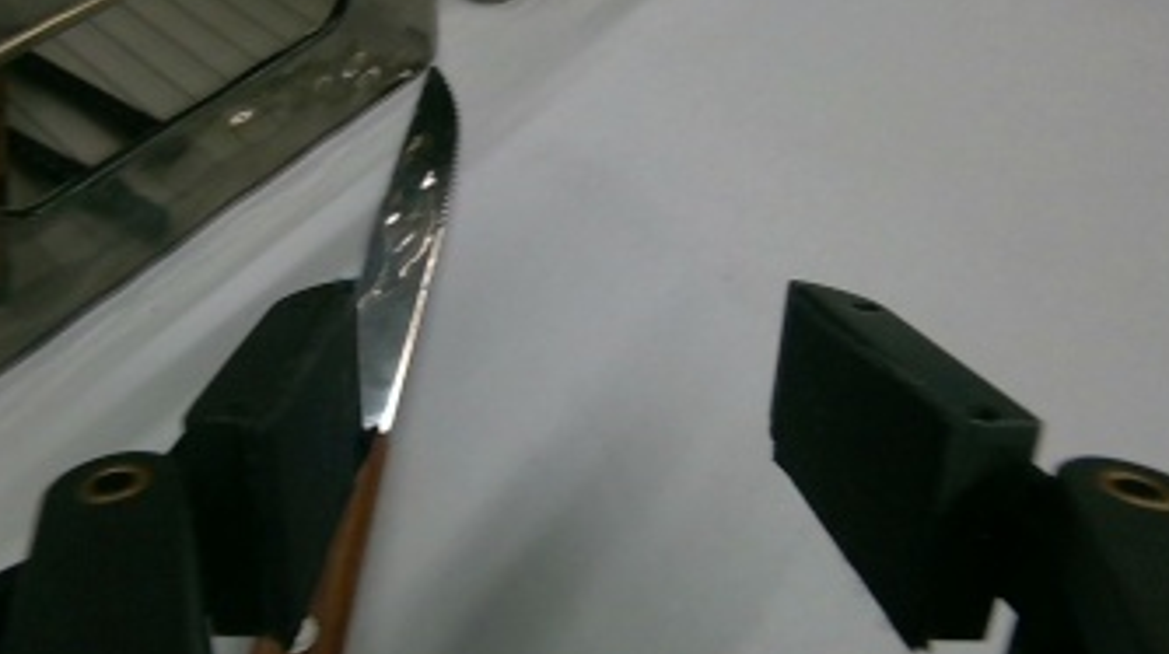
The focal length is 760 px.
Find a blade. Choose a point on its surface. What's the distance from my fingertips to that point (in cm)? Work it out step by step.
Where the fingertips would meet: pixel (568, 337), depth ≈ 11.4 cm
Blade: pixel (393, 285), depth ≈ 16.6 cm
Forward = object depth − fingertip depth = 16.6 − 11.4 = 5.2 cm
Right of the fingertips ≈ -3.4 cm
Down from the fingertips ≈ -0.8 cm
Straight-line distance = √(forward² + right² + down²) = √(5.2² + (-3.4)² + (-0.8)²) = 6.3 cm
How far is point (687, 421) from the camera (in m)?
0.156
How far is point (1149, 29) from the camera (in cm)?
23.9
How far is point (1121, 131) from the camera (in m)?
0.213
